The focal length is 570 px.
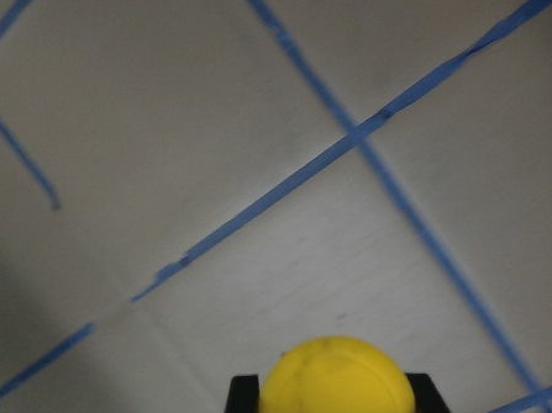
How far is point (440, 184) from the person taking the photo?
0.399 meters

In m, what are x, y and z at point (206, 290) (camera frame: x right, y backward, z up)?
(-0.059, -0.489, -0.071)

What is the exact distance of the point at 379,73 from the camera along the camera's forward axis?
38.6 centimetres

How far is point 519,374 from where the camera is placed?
42.8cm

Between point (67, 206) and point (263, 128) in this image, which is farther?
point (67, 206)

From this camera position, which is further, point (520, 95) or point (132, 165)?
point (132, 165)

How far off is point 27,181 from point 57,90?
9.2cm

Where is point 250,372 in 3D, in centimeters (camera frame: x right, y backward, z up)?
(-2.3, -50.3, -14.6)

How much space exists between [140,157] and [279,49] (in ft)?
0.481

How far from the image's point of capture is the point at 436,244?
41.4cm

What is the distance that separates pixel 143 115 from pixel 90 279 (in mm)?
168

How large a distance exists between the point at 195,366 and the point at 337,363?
40.3 cm

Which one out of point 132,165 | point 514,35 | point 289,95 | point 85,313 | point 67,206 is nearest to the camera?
point 514,35

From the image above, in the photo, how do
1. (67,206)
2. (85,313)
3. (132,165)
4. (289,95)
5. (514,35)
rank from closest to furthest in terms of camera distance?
(514,35) → (289,95) → (132,165) → (67,206) → (85,313)

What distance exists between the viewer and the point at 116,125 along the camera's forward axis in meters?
0.462

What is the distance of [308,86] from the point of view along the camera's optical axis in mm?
404

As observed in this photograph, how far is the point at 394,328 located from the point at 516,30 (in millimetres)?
232

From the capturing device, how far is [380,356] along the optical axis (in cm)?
14.4

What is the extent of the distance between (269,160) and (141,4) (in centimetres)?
14.8

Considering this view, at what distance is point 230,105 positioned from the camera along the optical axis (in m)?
0.427

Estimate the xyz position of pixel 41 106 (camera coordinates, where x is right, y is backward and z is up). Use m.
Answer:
(-0.194, -0.478, 0.083)

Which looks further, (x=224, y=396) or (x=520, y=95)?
(x=224, y=396)

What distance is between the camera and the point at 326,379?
0.139 metres
